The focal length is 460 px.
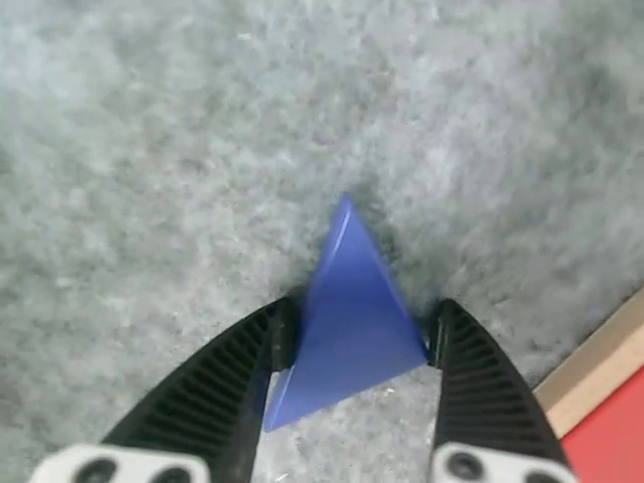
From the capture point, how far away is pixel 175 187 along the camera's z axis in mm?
128

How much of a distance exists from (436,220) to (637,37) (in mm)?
71

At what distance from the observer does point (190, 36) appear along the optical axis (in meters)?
0.116

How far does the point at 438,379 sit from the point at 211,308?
0.243ft

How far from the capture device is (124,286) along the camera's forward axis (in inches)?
5.32

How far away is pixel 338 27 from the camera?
0.383 feet

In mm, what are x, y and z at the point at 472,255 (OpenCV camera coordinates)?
(47, 5, 138)

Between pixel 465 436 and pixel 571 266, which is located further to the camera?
pixel 571 266

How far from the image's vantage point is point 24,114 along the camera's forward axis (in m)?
0.119

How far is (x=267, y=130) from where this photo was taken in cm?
12.4

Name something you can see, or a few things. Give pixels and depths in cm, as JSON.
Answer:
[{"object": "blue triangle", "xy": [347, 322], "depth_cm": 12.5}]

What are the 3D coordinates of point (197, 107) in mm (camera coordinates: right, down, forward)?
(-32, -34, 121)

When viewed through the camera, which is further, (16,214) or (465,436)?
(16,214)

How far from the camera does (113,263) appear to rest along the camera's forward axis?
0.133 metres

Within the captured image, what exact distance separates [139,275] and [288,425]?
0.222 feet

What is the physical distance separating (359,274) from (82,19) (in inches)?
3.73

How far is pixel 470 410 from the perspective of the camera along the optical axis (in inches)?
3.48

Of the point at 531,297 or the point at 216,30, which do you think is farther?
the point at 531,297
